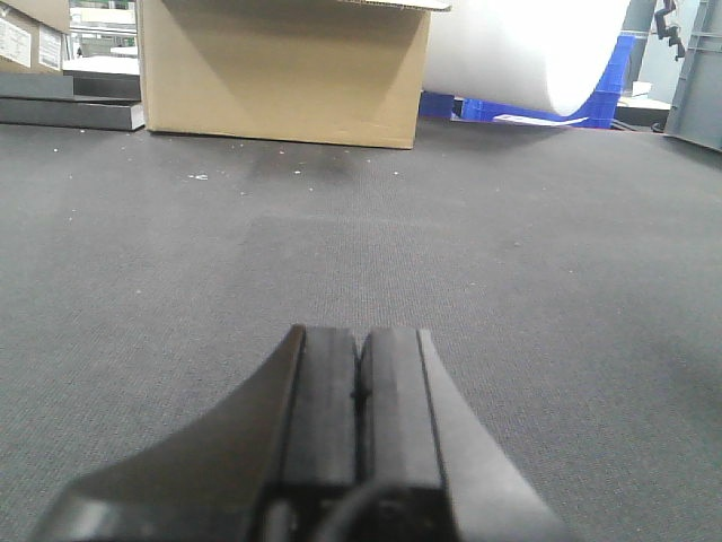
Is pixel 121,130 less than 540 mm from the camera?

no

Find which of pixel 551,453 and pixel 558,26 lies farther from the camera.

pixel 558,26

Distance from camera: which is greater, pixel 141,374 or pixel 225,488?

pixel 141,374

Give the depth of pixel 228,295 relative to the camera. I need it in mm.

429 mm

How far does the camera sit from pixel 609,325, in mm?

434 mm

